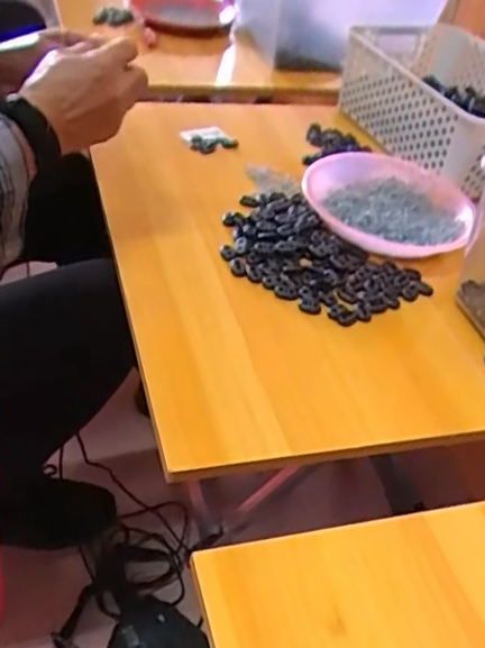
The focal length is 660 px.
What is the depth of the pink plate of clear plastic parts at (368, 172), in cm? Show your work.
Opposite edges: (301, 181), (472, 231)
Real size ~ 20.6 cm
Size in the image = sqrt((472 - 301)**2 + (231 - 181)**2) = 178 px
Distance = focal length * real size / size in the image = 660 * 20.6 / 178 = 76.4 cm
